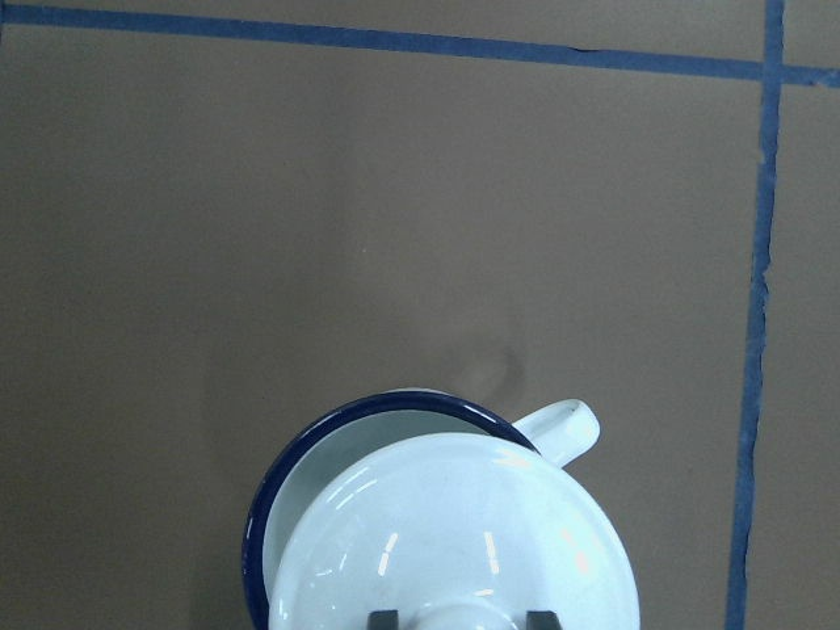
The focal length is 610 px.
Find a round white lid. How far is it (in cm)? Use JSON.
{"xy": [448, 540], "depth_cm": 16.5}
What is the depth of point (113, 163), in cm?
30.4
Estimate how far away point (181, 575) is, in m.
0.296
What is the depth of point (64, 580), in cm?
29.6
